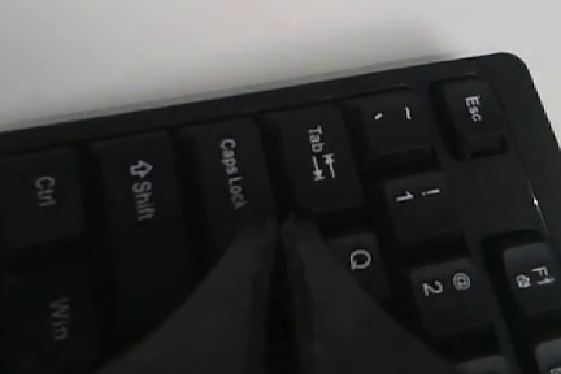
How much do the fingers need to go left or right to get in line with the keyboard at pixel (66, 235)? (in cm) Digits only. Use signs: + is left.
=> +4.1
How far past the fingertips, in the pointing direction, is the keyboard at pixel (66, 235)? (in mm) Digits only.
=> 10
